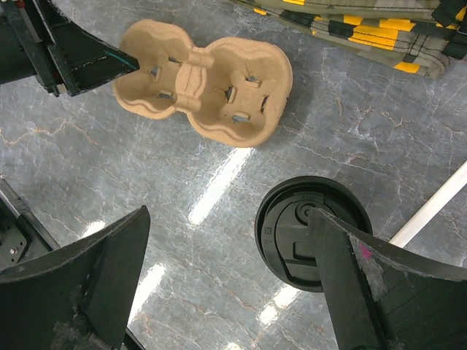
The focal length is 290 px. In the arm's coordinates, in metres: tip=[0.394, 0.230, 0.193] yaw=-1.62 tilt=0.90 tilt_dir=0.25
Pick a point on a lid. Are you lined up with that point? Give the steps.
Lid: pixel (281, 224)
Where the gripper would land, going straight down: (264, 200)
Error right in the picture ≈ 0.014 m
Error up in the picture ≈ -0.016 m
Picture right, in the arm's axes = (cos(yaw), sin(yaw)) = (cos(-1.62), sin(-1.62)) = (-0.049, -0.999)
Picture up, in the arm's axes = (-sin(yaw), cos(yaw)) = (0.999, -0.049)
Move = error right · picture right + error up · picture up = 0.014 · (-0.049, -0.999) + (-0.016) · (0.999, -0.049) = (-0.017, -0.013) m
Target = tip + move = (0.394, 0.230) + (-0.017, -0.013) = (0.377, 0.217) m
Length of the move = √((-0.017)² + (-0.013)²) = 0.021 m
Lined up (within 0.02 m)? 0.021 ≥ 0.02, so no
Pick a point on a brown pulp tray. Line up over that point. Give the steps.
Brown pulp tray: pixel (230, 85)
Where the gripper would land, going straight down: (264, 200)
Error right in the picture ≈ -0.063 m
Error up in the picture ≈ 0.122 m
Picture right, in the arm's axes = (cos(yaw), sin(yaw)) = (cos(-1.62), sin(-1.62)) = (-0.049, -0.999)
Picture up, in the arm's axes = (-sin(yaw), cos(yaw)) = (0.999, -0.049)
Move = error right · picture right + error up · picture up = -0.063 · (-0.049, -0.999) + 0.122 · (0.999, -0.049) = (0.125, 0.057) m
Target = tip + move = (0.394, 0.230) + (0.125, 0.057) = (0.519, 0.287) m
Length of the move = √(0.125² + 0.057²) = 0.137 m
Lined up to begin with (within 0.02 m)? 0.137 ≥ 0.02, so no
